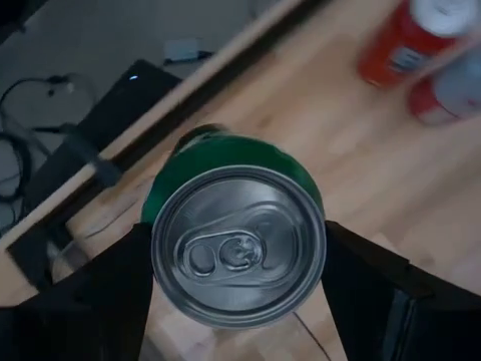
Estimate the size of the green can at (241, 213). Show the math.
Physical size ≈ 5.9 cm
Edge pixels: (203, 322), (266, 143)
Apparent size = √((266 − 203)² + (322 − 143)²) = 190 px
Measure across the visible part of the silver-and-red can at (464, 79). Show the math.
Physical size ≈ 5.5 cm
Edge pixels: (458, 58), (475, 114)
Apparent size = √((475 − 458)² + (114 − 58)²) = 59 px
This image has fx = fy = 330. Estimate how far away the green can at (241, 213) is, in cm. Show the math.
Distance from the camera = focal length × physical size / apparent size = 330 × 5.9 / 190 = 10.2 cm
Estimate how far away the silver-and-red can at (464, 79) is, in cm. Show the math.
Distance from the camera = focal length × physical size / apparent size = 330 × 5.5 / 59 = 30.8 cm
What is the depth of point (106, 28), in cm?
134.7
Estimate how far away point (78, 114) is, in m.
1.323
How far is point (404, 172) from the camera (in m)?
0.382
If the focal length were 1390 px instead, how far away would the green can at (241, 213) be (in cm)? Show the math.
Distance from the camera = focal length × physical size / apparent size = 1390 × 5.9 / 190 = 43.2 cm
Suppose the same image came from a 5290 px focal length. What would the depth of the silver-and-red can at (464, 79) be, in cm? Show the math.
Distance from the camera = focal length × physical size / apparent size = 5290 × 5.5 / 59 = 493.1 cm
